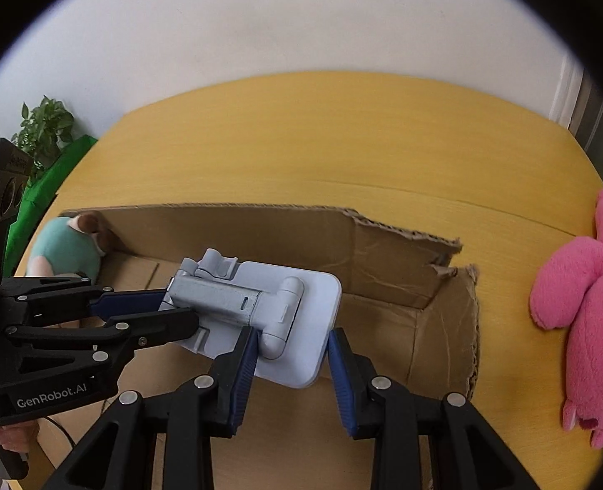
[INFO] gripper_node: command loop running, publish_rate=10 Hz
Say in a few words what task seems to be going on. Handling a pale plastic item over a cardboard box
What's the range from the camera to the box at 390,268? 0.150m
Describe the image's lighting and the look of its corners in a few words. Evenly lit, with dark upper corners
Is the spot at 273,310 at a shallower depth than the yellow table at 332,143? yes
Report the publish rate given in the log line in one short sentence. The publish rate is 10 Hz.
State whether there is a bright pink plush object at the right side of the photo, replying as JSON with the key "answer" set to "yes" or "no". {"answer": "yes"}
